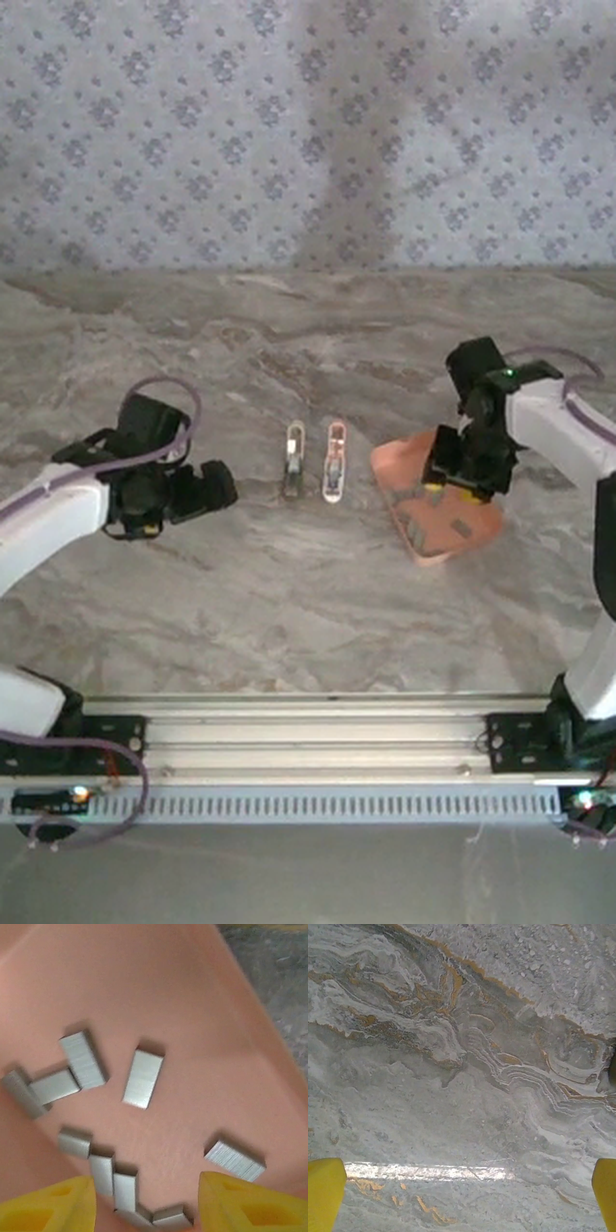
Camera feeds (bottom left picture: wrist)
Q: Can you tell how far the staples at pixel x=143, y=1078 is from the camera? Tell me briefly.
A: Its depth is about 13.2 centimetres.
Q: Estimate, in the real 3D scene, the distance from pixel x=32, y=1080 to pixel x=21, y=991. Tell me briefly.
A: My estimate is 4.5 centimetres.
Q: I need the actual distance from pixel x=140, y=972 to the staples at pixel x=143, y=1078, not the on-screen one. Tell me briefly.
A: My estimate is 4.5 centimetres.
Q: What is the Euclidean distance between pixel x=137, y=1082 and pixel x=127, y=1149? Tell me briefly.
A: Straight line: 4.4 centimetres.
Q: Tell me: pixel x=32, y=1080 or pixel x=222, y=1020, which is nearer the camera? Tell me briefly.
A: It looks like pixel x=222, y=1020 is nearer.
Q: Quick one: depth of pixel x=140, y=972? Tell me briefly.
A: Close to 11.5 centimetres.
